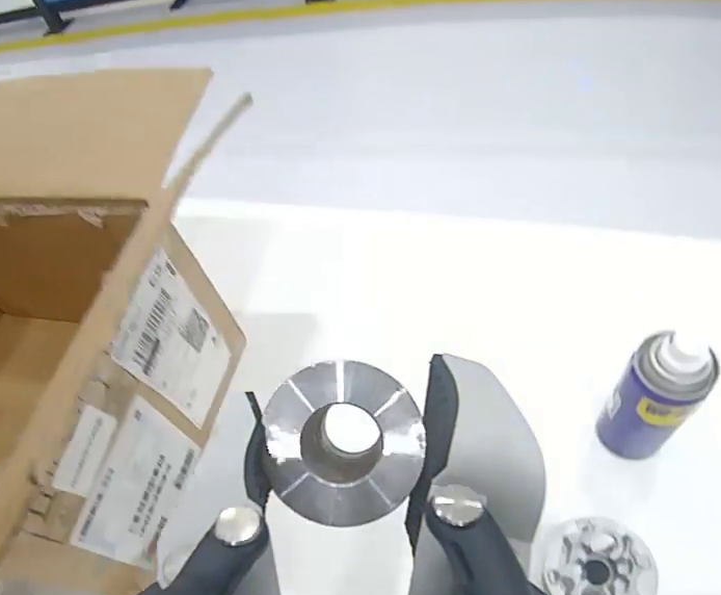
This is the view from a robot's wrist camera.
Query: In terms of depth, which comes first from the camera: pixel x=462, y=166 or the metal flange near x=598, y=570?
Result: The metal flange near x=598, y=570
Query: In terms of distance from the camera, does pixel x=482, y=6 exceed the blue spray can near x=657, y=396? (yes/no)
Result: Yes
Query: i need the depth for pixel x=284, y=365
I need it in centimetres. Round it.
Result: 43 cm
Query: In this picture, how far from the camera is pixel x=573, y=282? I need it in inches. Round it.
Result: 17 in
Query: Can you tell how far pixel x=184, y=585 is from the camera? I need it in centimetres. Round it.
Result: 7 cm
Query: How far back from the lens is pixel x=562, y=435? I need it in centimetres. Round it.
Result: 35 cm
